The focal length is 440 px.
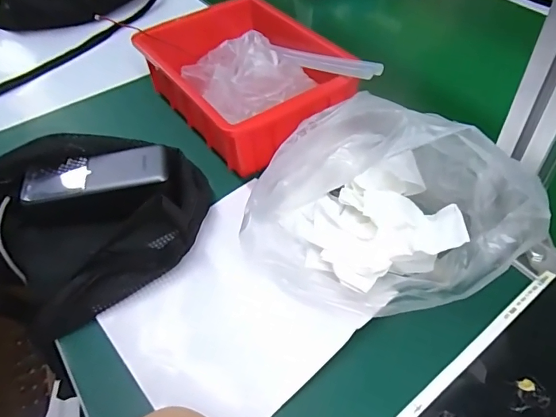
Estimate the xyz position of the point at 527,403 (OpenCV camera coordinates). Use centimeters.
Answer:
(17.7, 13.8, 29.9)

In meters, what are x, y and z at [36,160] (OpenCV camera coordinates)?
(-0.224, -0.044, 0.430)

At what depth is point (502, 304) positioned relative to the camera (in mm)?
351

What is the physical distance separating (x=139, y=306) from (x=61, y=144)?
0.604 feet

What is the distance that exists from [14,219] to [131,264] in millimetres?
128

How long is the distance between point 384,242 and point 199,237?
0.565 ft

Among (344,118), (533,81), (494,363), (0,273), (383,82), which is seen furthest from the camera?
(383,82)

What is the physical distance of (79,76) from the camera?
2.193 ft

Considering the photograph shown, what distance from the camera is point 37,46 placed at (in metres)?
0.720

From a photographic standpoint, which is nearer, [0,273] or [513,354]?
[513,354]

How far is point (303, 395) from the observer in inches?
12.55

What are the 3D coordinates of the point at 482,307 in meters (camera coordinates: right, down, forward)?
(0.169, 0.081, 0.351)

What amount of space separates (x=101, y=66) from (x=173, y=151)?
33.6cm

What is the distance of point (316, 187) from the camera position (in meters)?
0.414

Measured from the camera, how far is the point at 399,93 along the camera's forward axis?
105.2 centimetres

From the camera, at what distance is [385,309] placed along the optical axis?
34.4cm

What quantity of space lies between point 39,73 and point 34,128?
0.383 feet

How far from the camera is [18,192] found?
0.400m

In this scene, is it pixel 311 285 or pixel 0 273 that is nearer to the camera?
pixel 311 285

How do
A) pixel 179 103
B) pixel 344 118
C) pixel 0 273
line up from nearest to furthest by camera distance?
pixel 344 118, pixel 0 273, pixel 179 103

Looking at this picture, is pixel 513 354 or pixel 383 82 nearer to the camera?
pixel 513 354

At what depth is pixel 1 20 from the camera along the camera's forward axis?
0.693 metres

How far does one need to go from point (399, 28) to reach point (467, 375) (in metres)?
0.848
